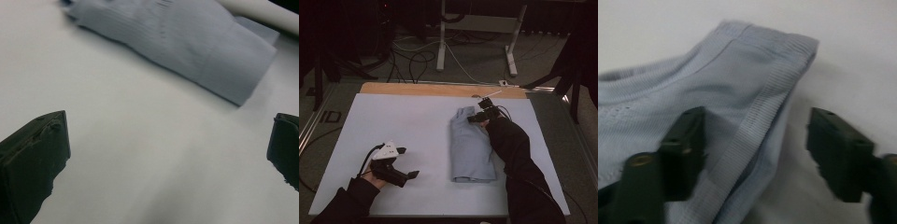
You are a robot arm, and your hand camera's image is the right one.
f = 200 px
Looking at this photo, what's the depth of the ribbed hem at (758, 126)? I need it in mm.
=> approximately 106 mm
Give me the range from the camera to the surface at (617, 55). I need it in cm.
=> approximately 16 cm
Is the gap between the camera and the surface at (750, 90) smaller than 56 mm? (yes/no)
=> no
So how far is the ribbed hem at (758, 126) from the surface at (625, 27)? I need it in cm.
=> approximately 15 cm
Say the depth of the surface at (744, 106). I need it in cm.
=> approximately 12 cm
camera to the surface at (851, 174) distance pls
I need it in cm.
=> approximately 7 cm
